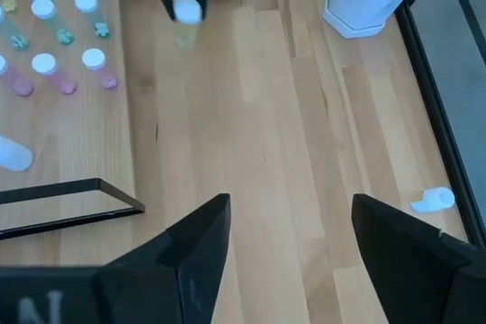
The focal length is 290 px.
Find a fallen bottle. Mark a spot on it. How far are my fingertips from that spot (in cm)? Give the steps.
Where the fingertips would meet: pixel (287, 210), depth ≈ 10.9 cm
Fallen bottle: pixel (433, 200), depth ≈ 43.3 cm
Forward = object depth - fingertip depth = 43.3 - 10.9 = 32.4 cm
Right of the fingertips ≈ 25.1 cm
Down from the fingertips ≈ 4.1 cm
Total distance = √(forward² + right² + down²) = √(32.4² + 25.1² + 4.1²) = 41.2 cm
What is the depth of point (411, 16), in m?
0.580
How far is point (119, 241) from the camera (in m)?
0.407
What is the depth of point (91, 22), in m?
0.417
